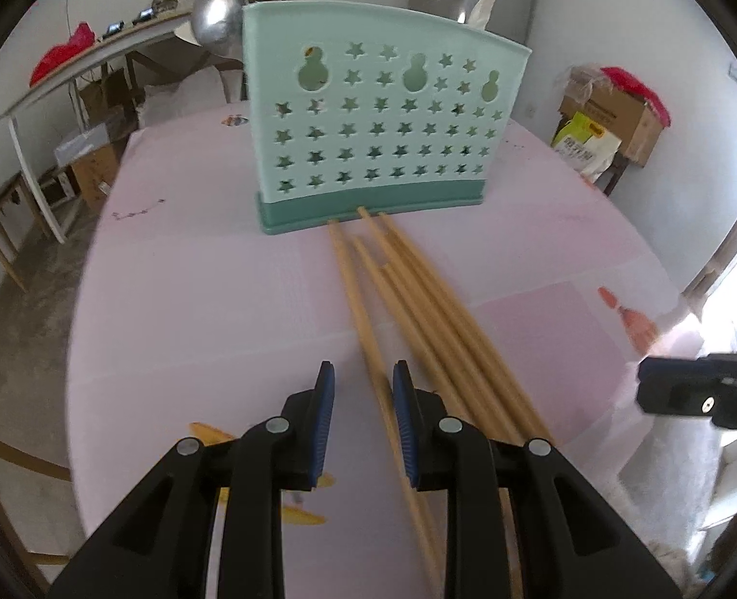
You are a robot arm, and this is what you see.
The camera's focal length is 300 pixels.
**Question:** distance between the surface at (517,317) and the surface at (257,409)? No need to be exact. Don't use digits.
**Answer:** One hundred fifty millimetres

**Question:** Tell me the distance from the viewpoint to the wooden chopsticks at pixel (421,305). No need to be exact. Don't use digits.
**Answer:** One hundred fifty-three millimetres

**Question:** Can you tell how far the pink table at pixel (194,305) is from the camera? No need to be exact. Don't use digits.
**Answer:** One hundred forty-three millimetres

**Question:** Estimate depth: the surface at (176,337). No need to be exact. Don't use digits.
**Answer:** One hundred thirty millimetres

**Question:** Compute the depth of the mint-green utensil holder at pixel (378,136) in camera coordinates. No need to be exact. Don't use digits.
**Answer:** One hundred fifty-seven millimetres

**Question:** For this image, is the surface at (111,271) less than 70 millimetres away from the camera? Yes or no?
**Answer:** No

